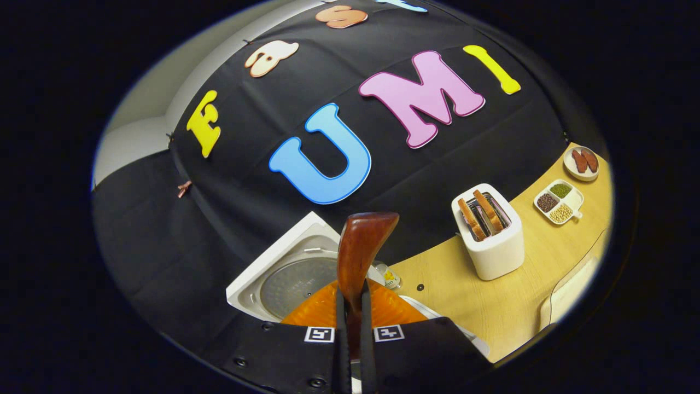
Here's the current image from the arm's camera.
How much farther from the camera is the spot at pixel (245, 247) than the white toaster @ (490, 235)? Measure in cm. 38.7cm
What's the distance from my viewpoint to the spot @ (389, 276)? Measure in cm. 44.8cm
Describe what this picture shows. A fisheye view shows a gripper holding a glossy brown object near a wooden table with a white toaster and dishes of food, in front of a black cloth decorated with colorful letters.
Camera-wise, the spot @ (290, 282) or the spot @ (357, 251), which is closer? the spot @ (357, 251)
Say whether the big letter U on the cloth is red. No, the letter U is blue.
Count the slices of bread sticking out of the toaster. There are two slices of bread.
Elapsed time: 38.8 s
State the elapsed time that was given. 38.8 s
